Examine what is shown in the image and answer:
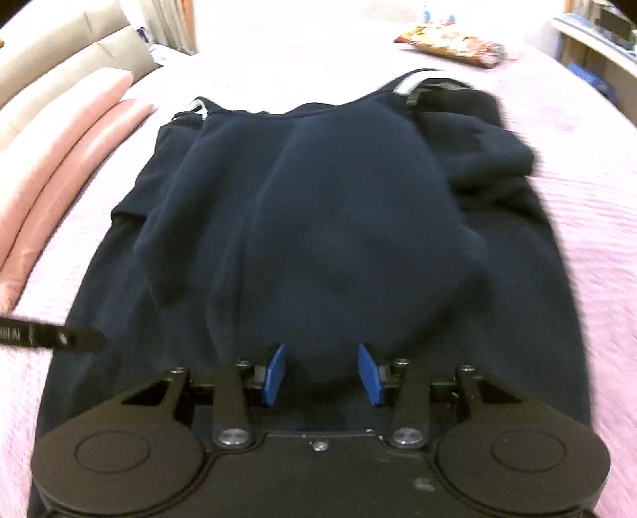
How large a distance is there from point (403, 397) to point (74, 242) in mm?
436

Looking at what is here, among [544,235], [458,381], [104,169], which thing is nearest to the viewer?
[458,381]

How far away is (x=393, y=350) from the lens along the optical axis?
0.15 meters

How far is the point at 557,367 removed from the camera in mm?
137

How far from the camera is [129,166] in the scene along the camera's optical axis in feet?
1.28

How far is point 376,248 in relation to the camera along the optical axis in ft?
0.56

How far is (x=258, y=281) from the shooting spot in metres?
0.17

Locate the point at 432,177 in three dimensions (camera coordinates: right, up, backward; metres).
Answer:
(0.075, 0.068, -0.182)

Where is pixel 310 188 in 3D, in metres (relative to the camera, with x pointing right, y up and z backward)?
(-0.007, 0.060, -0.190)

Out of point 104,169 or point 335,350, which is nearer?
point 335,350

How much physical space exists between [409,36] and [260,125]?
574 millimetres

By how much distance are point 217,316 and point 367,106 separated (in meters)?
0.21

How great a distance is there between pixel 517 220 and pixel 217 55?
3.872ft

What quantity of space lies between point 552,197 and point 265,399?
1.016 feet

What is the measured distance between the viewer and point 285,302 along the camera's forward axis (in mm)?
168

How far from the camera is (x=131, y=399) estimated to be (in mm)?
66

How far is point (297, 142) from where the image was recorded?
215 mm

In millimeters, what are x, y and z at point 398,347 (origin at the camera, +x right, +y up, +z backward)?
(41, -37, -151)

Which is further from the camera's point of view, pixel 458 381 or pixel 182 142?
pixel 182 142

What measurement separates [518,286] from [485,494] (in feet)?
0.58

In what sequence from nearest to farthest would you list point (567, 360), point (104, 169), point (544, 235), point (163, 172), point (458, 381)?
point (458, 381)
point (567, 360)
point (544, 235)
point (163, 172)
point (104, 169)

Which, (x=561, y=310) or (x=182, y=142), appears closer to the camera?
(x=561, y=310)

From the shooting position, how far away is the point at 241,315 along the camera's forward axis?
16.8cm
